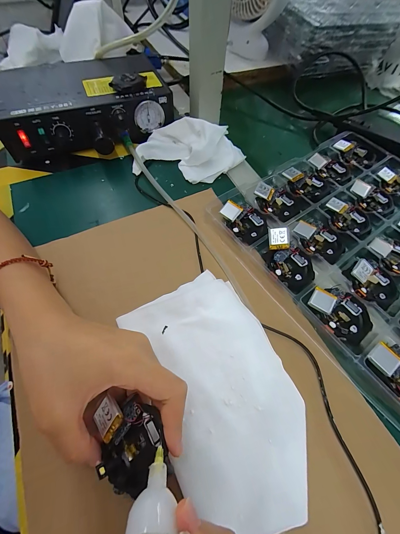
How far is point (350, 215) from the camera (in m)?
0.29
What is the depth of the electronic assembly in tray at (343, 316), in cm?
23.3
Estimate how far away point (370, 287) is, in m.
0.24
